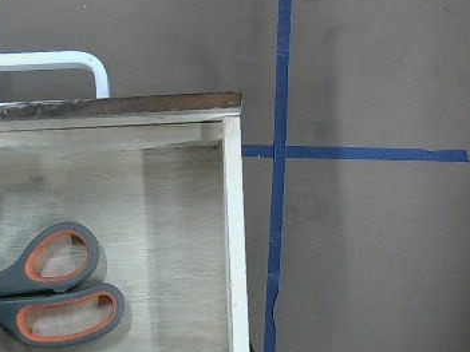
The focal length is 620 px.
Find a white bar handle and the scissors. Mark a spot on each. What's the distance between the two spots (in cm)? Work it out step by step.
White bar handle: pixel (64, 59), depth ≈ 37.5 cm
Scissors: pixel (38, 299), depth ≈ 39.1 cm
Gap across the image ≈ 14.7 cm
Depth gap = 39.1 − 37.5 = 1.6 cm
Distance = √(gap across the image² + depth gap²) = √(14.7² + 1.6²) = 14.8 cm
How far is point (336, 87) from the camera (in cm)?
50.2
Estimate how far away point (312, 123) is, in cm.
50.6
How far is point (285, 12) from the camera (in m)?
0.496
